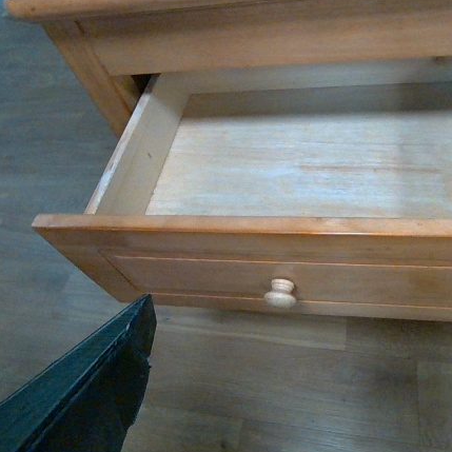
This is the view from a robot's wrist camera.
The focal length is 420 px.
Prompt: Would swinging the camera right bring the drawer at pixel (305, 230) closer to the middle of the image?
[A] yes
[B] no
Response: A

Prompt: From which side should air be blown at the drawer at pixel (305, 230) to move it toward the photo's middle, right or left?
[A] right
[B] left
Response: A

